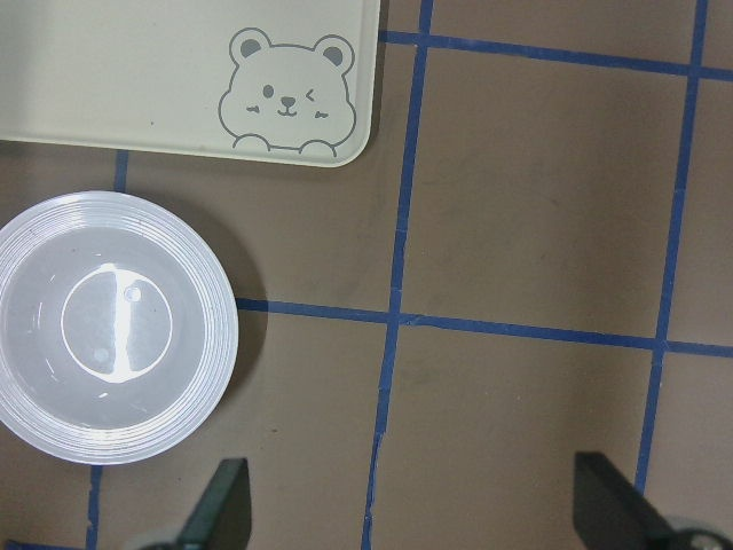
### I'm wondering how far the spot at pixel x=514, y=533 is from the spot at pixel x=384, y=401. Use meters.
~0.170 m

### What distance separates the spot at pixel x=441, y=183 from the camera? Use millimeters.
459 mm, roughly.

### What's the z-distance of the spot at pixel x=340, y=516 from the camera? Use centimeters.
Looks like 47.7 cm.

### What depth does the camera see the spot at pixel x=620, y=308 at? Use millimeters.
Looks like 469 mm.

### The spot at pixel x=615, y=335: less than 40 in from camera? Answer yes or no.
Yes.

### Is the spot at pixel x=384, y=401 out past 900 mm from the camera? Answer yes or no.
No.

